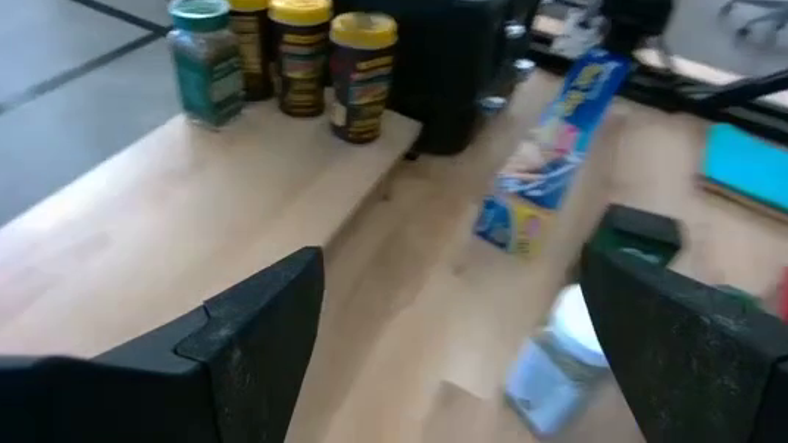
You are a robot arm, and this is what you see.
In the camera picture, the vertical way to aim at the green-lidded jar at pixel column 202, row 39 is up.
The along-axis distance from the fingertips to the yellow-lidded jar at pixel column 365, row 36 works out to 11.6 inches.
For the fingertips to be even with the white-lidded jar at pixel column 562, row 367, the arm must advance 4.6 inches.
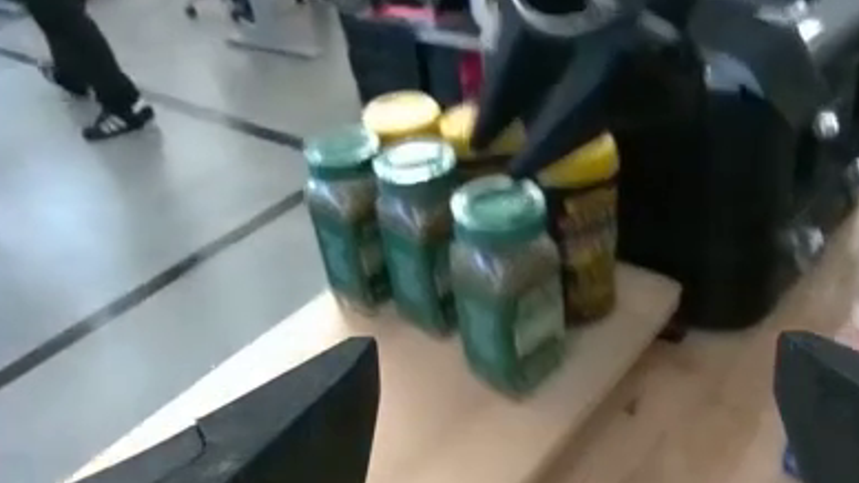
The along-axis distance from the fingertips to the yellow-lidded jar at pixel column 401, row 114 works out to 13.3 inches.
For the fingertips to be even with the green-lidded jar at pixel column 505, row 258, the arm must advance 8.9 inches.
